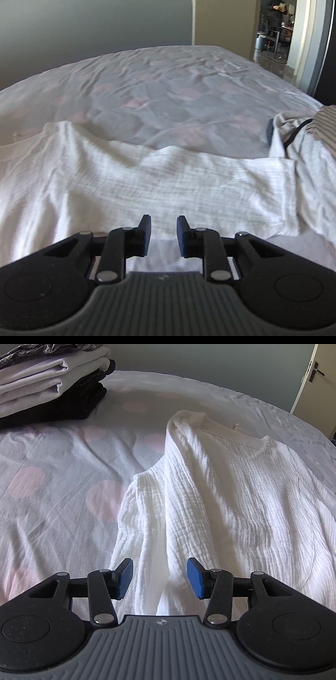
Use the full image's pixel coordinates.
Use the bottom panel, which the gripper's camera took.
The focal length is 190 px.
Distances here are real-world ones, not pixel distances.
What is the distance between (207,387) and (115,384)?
480 mm

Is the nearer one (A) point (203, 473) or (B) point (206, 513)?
(B) point (206, 513)

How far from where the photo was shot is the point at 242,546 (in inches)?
9.43

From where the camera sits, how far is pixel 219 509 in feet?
0.838

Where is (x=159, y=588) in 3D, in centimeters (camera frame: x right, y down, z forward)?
(-0.8, 7.6, 18.1)

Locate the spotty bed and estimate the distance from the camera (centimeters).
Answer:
(31, 499), 23.0 centimeters

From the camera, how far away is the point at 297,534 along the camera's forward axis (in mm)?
276

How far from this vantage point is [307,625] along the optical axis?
1.82 inches

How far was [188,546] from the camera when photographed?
0.626 ft

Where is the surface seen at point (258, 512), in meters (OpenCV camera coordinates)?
(0.146, 0.000, 0.287)

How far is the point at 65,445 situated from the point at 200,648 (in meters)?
0.381

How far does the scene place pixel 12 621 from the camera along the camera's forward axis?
0.142 feet

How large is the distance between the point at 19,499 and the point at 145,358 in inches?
71.35

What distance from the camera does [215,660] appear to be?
4.1cm

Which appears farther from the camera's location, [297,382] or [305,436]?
[297,382]

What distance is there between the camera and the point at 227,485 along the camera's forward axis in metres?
0.311

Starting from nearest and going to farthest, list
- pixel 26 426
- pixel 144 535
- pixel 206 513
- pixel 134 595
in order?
pixel 134 595 → pixel 144 535 → pixel 206 513 → pixel 26 426

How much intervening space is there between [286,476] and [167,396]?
45.0 centimetres
